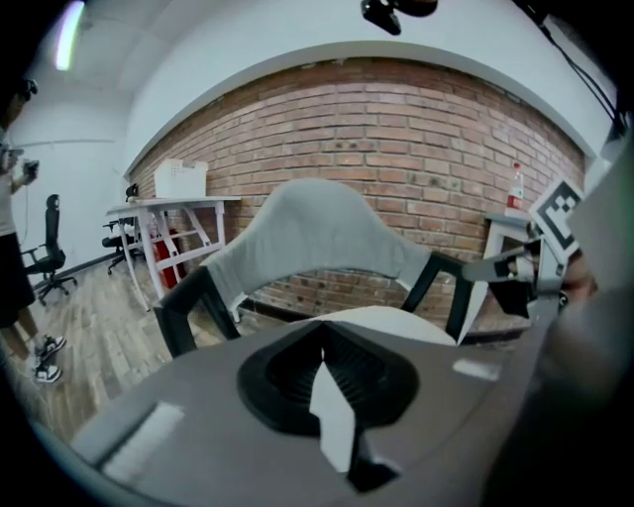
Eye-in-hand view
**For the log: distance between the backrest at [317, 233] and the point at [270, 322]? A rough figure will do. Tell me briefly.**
Roughly 78cm.

